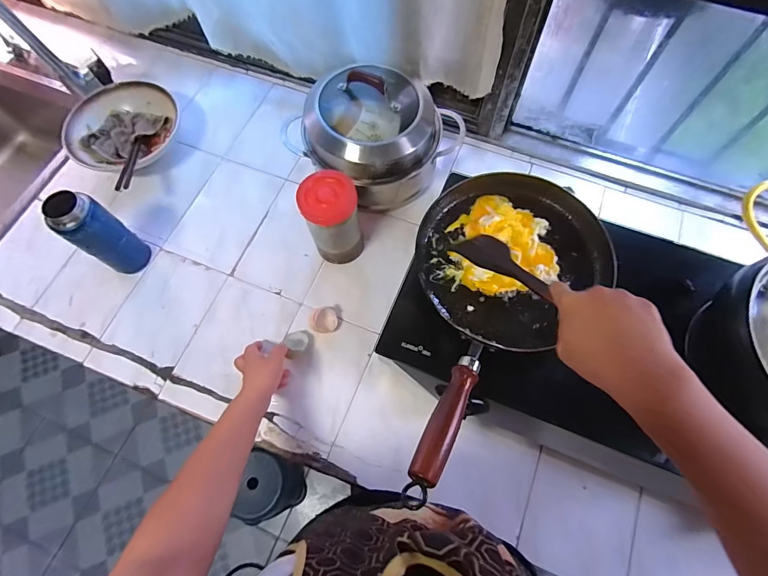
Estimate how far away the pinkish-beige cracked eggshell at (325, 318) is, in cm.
66.3
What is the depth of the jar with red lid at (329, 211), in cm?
65.7
